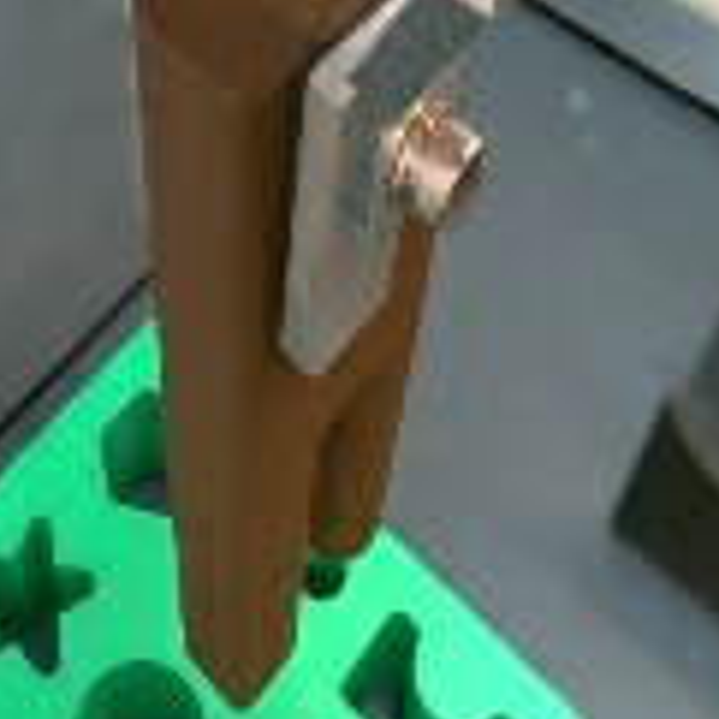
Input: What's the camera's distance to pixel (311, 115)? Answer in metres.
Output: approx. 0.119 metres
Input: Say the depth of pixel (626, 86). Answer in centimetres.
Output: approx. 62.5 centimetres
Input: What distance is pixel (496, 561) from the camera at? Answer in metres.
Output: approx. 0.450 metres
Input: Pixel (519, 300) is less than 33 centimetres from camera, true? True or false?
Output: false
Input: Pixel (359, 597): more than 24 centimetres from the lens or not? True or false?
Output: true
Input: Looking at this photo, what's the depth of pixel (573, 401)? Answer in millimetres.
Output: approx. 501 millimetres
